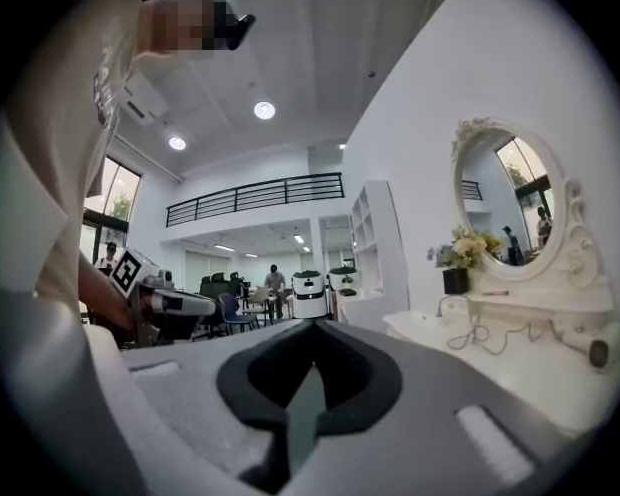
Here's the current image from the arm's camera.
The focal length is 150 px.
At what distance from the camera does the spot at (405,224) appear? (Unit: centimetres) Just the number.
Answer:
126.2
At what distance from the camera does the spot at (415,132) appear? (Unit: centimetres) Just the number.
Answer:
81.0
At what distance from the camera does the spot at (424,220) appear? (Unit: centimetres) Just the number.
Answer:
96.3
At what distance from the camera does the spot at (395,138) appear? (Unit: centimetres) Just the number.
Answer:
110.1
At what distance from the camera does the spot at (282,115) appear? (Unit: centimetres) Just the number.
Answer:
363.0
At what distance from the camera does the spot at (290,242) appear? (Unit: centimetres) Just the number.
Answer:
533.4
